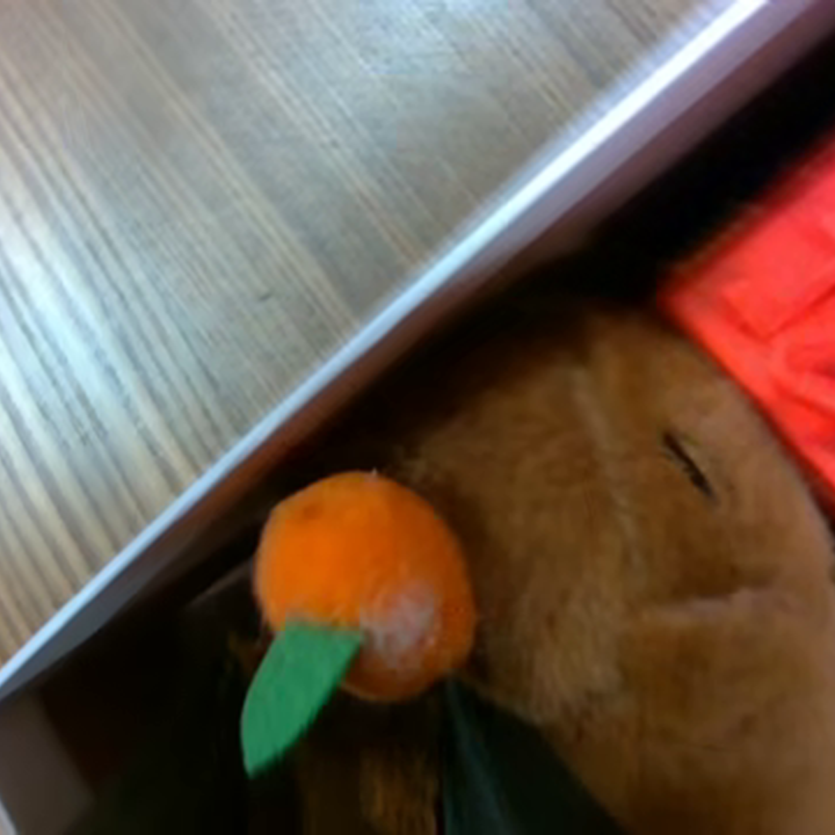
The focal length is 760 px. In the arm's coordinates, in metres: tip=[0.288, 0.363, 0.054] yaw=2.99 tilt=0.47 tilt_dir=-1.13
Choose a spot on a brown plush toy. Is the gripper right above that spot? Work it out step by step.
Brown plush toy: at (722, 664)
Where the gripper would land: (350, 691)
Offset right in the picture ≈ 0.042 m
Offset up in the picture ≈ 0.009 m
Picture right, in the arm's axes = (cos(yaw), sin(yaw)) = (cos(2.99), sin(2.99)) = (-0.989, 0.151)
Picture up, in the arm's axes = (-sin(yaw), cos(yaw)) = (-0.151, -0.989)
Move = offset right × picture right + offset up × picture up = 0.042 × (-0.989, 0.151) + 0.009 × (-0.151, -0.989) = (-0.043, -0.003) m
New position = tip + move = (0.288, 0.363) + (-0.043, -0.003) = (0.245, 0.360) m
Distance to move = √((-0.043)² + (-0.003)²) = 0.043 m
Lined up (within 0.02 m)? 0.043 ≥ 0.02, so no
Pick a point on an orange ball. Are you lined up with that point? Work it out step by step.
Orange ball: at (362, 569)
Where the gripper would land: (350, 691)
Offset right in the picture ≈ 0.007 m
Offset up in the picture ≈ 0.020 m
Picture right, in the arm's axes = (cos(yaw), sin(yaw)) = (cos(2.99), sin(2.99)) = (-0.989, 0.151)
Picture up, in the arm's axes = (-sin(yaw), cos(yaw)) = (-0.151, -0.989)
Move = offset right × picture right + offset up × picture up = 0.007 × (-0.989, 0.151) + 0.020 × (-0.151, -0.989) = (-0.010, -0.019) m
New position = tip + move = (0.288, 0.363) + (-0.010, -0.019) = (0.278, 0.344) m
Distance to move = √((-0.010)² + (-0.019)²) = 0.021 m
Lined up (within 0.02 m)? 0.021 ≥ 0.02, so no
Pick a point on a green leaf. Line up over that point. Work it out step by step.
Green leaf: at (300, 673)
Where the gripper would land: (350, 691)
Offset right in the picture ≈ 0.001 m
Offset up in the picture ≈ 0.011 m
Picture right, in the arm's axes = (cos(yaw), sin(yaw)) = (cos(2.99), sin(2.99)) = (-0.989, 0.151)
Picture up, in the arm's axes = (-sin(yaw), cos(yaw)) = (-0.151, -0.989)
Move = offset right × picture right + offset up × picture up = 0.001 × (-0.989, 0.151) + 0.011 × (-0.151, -0.989) = (-0.003, -0.011) m
New position = tip + move = (0.288, 0.363) + (-0.003, -0.011) = (0.285, 0.352) m
Distance to move = √((-0.003)² + (-0.011)²) = 0.011 m
Lined up to begin with (within 0.02 m)? 0.011 < 0.02, so yes
